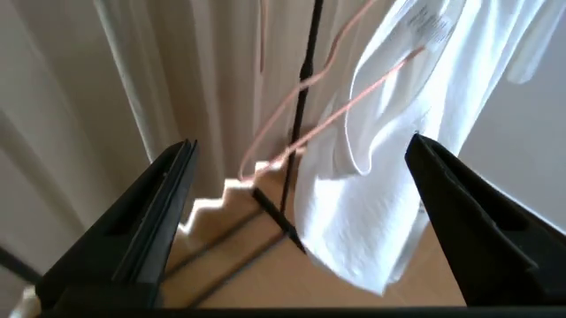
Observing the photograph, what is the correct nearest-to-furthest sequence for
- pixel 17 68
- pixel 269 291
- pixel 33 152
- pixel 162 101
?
1. pixel 17 68
2. pixel 33 152
3. pixel 162 101
4. pixel 269 291

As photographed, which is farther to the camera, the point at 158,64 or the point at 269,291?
the point at 269,291

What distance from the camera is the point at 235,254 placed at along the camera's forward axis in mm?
1280

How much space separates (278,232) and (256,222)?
0.382 feet

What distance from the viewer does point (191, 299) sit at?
44.82 inches

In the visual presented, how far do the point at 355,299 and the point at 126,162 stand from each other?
101.5 centimetres

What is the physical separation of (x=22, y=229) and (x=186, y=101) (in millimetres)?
587

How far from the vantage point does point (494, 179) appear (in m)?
1.53

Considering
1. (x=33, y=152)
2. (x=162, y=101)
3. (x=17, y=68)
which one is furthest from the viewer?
(x=162, y=101)

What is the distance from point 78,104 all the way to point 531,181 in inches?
73.35

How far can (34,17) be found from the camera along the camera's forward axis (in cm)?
56.5

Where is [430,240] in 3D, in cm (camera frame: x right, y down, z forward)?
(72.3, 40.6, 140.3)

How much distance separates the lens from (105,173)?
896mm

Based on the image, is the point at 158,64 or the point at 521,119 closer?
the point at 158,64

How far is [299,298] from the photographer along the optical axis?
1172mm

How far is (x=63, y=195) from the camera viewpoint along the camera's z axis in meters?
0.82

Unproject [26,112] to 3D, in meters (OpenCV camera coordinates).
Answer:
(-0.570, -0.100, 0.644)

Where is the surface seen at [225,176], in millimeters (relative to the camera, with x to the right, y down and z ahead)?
(-273, 91, 1424)

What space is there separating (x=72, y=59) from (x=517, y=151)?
1784 millimetres

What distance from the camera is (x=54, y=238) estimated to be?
908mm

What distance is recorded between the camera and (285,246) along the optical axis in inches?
52.12

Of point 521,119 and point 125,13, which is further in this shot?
point 521,119

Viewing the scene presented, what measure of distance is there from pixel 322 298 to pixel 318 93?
92.1cm
